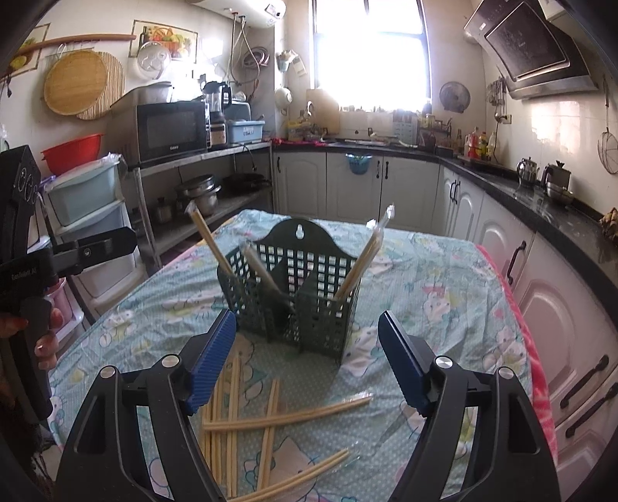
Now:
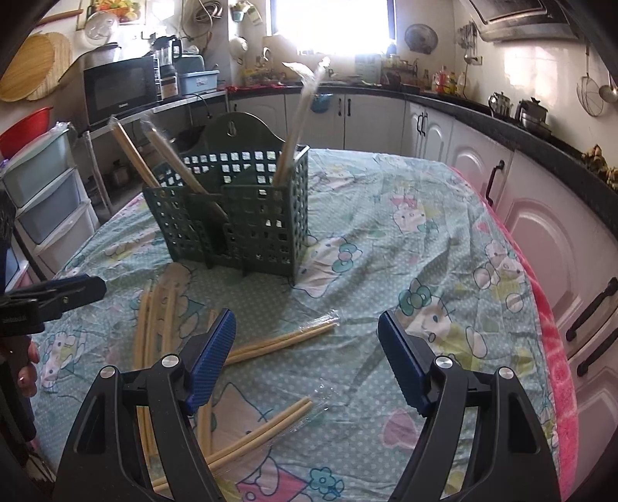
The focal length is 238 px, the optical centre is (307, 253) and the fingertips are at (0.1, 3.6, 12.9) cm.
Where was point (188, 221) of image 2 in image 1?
[257, 306]
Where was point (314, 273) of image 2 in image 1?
[357, 356]
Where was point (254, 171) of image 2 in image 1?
[316, 271]
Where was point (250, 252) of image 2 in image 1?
[308, 339]
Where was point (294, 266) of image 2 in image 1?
[343, 352]
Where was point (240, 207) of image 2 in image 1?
[307, 307]
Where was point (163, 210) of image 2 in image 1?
[235, 293]
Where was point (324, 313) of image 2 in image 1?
[363, 390]
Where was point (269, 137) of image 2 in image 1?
[332, 246]
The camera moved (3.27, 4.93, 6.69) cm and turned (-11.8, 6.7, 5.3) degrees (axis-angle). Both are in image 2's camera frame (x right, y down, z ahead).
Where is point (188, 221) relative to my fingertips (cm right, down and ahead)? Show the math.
In image 1: (257, 306)
Lens distortion: too large to triangulate
Depth: about 22.9 cm
Right of the camera: about -12.7 cm
Down from the camera: about -3.4 cm
From the fingertips = (right, down, depth) - fingertips = (-12.7, -3.4, 22.9) - (0.1, 3.6, 12.9) = (-12.8, -7.0, 10.0) cm
Between the fingers? no
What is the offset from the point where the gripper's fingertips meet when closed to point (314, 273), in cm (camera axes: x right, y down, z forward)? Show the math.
In image 1: (357, 356)
Lens distortion: too large to triangulate
Depth: about 25.2 cm
Right of the camera = (x - centre x) * depth / focal length = (314 - 307) * 25.2 / 238 = 0.7 cm
Down from the camera = (y - centre y) * depth / focal length = (273 - 253) * 25.2 / 238 = 2.1 cm
From the fingertips = (right, down, depth) - fingertips = (0.7, 2.1, 25.2) - (0.1, 3.6, 12.9) = (0.6, -1.5, 12.3) cm
Between the fingers? no
